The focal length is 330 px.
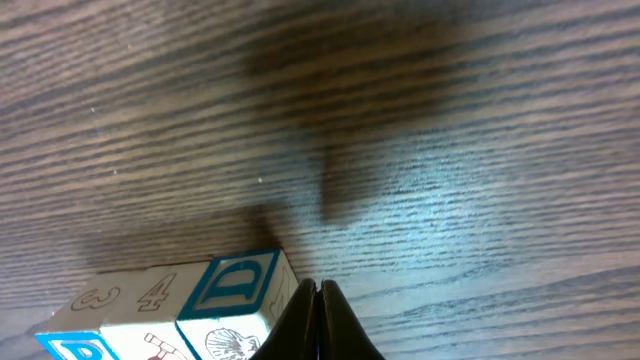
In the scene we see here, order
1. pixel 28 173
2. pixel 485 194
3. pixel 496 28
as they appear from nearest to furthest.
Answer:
pixel 496 28, pixel 485 194, pixel 28 173

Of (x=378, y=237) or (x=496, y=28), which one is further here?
(x=378, y=237)

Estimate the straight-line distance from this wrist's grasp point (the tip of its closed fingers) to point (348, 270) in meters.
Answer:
0.027

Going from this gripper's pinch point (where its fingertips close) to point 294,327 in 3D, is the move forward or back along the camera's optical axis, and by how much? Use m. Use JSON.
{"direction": "back", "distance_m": 0.030}

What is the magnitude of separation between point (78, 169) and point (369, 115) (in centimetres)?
10.5

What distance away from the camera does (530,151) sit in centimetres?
8.9

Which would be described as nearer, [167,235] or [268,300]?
[268,300]

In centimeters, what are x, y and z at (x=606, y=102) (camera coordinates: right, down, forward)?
(7.3, -1.9, 8.1)

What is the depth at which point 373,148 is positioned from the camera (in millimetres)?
96

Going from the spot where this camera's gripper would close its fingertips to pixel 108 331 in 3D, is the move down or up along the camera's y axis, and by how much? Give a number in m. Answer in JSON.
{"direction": "down", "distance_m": 0.017}

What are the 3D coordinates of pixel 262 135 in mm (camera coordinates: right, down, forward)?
(-17, -13, 99)

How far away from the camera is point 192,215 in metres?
0.118

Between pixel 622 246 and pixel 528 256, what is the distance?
2.6cm

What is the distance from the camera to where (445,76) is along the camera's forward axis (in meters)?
0.084

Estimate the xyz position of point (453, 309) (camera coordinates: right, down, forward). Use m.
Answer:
(0.051, 0.049, 0.121)

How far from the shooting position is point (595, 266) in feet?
0.339

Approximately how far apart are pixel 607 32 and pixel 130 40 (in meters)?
0.121

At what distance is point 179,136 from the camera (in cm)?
10.4

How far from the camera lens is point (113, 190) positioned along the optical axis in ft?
0.388

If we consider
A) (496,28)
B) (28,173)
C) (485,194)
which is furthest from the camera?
(28,173)

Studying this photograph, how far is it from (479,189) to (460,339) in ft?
0.224

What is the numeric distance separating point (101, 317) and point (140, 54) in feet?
0.299

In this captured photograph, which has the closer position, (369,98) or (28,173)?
(369,98)

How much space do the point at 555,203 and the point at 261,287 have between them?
0.093 metres

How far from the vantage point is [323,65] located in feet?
0.286

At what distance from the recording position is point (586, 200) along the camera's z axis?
9.4 cm

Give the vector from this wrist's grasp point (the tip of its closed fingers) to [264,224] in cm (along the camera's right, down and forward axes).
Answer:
(-1.8, -1.9, 2.0)
